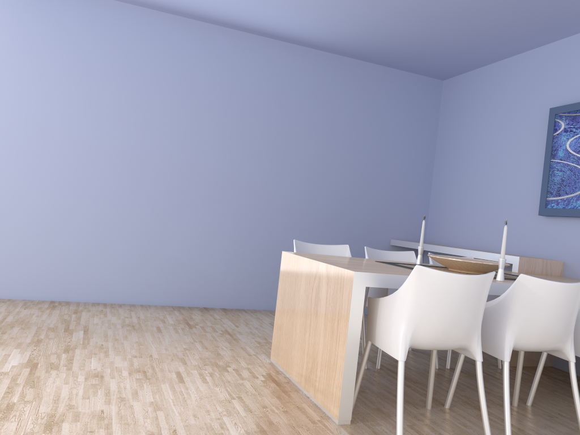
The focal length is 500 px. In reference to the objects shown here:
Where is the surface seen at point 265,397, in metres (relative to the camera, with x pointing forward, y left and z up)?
(2.60, 0.12, -0.93)

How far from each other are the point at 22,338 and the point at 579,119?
4.29 m

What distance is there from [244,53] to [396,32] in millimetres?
1458

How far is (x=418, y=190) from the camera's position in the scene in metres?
5.64

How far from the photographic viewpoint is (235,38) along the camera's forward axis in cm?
486

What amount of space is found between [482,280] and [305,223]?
302 centimetres

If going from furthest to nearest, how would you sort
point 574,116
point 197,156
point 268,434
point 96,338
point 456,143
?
point 456,143
point 197,156
point 574,116
point 96,338
point 268,434

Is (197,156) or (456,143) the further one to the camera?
(456,143)

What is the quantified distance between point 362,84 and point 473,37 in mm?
1271

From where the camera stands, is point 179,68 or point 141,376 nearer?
point 141,376

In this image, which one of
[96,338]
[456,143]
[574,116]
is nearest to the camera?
[96,338]

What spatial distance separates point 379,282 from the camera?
2.39 metres

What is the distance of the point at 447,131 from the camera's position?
5555 mm

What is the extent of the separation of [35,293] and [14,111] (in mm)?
1552

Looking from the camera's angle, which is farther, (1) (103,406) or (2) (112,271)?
(2) (112,271)

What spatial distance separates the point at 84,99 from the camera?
4407mm

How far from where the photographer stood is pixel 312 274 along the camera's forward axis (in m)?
2.79

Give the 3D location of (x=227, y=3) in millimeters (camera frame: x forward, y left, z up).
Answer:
(4258, 531, 1817)

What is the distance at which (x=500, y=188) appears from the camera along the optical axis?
15.5 ft

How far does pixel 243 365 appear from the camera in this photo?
312 centimetres

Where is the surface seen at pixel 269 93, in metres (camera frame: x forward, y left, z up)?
(5.00, 0.20, 1.24)

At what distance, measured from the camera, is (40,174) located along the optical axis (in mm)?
4300

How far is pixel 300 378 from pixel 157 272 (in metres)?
2.31
